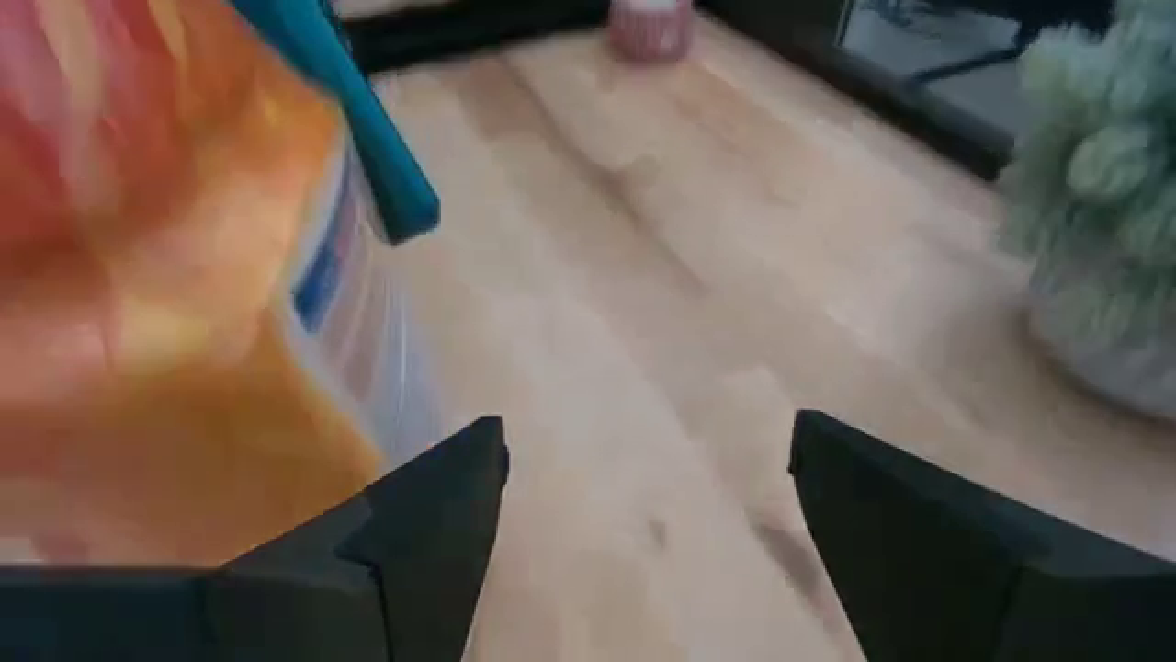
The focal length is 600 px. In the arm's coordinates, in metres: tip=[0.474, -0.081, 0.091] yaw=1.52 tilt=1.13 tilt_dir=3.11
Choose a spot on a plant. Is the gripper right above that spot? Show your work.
Plant: at (1088, 181)
Where the gripper would land: (642, 620)
Gap right in the image ≈ 0.137 m
Gap up in the image ≈ 0.093 m
Image right, in the arm's axes = (cos(yaw), sin(yaw)) = (cos(1.52), sin(1.52)) = (0.051, 0.999)
Image up, in the arm's axes = (-sin(yaw), cos(yaw)) = (-0.999, 0.051)
Move = gap right × image right + gap up × image up = 0.137 × (0.051, 0.999) + 0.093 × (-0.999, 0.051) = (-0.086, 0.142) m
New position = tip + move = (0.474, -0.081) + (-0.086, 0.142) = (0.388, 0.061) m
Distance to move = √((-0.086)² + 0.142²) = 0.166 m
Lined up (within 0.02 m)? 0.166 ≥ 0.02, so no
